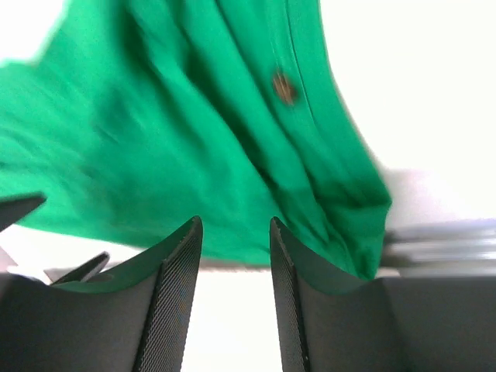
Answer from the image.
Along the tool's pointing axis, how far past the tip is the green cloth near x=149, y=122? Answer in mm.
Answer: 89 millimetres
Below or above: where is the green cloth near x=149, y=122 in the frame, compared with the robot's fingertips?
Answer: above
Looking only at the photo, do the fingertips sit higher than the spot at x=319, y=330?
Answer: yes
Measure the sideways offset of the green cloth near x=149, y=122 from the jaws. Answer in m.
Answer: left 0.064 metres
